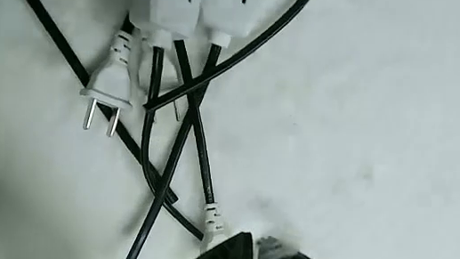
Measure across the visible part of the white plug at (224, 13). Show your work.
Real size ≈ 2.8 cm
Edge pixels: (202, 13), (259, 13)
Size in pixels = 259 - 202 = 57 px
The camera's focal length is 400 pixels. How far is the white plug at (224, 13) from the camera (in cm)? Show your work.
Distance from the camera = focal length * real size / size in pixels = 400 * 2.8 / 57 = 19.6 cm
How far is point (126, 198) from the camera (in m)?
0.231
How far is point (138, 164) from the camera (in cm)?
22.7
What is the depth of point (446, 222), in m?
0.279
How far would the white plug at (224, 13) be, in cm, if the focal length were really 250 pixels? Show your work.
Distance from the camera = focal length * real size / size in pixels = 250 * 2.8 / 57 = 12.3 cm
